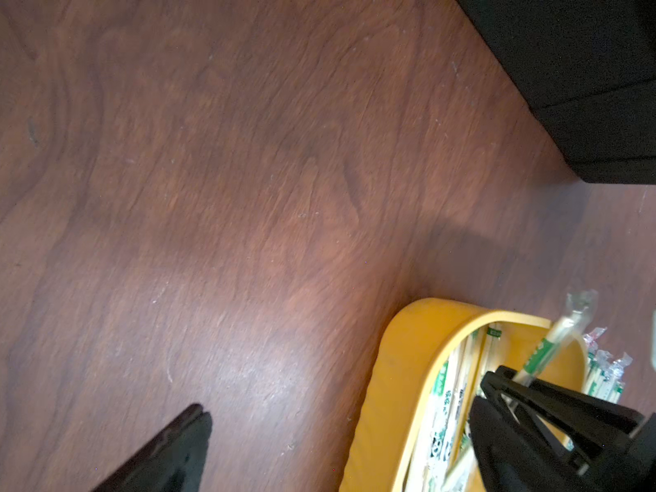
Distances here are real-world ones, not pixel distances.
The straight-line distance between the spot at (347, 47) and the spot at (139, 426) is 23.1 centimetres.
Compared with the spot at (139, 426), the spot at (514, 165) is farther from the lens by 6.5 centimetres.
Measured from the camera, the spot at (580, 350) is 19.1 centimetres away.
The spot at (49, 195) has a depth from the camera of 12.9 centimetres.
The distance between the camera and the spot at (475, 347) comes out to 22.4 centimetres.
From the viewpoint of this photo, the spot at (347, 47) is 16.1 centimetres away.
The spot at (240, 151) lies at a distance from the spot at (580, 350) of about 26.5 centimetres.
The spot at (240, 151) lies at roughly 15.1 centimetres from the camera.
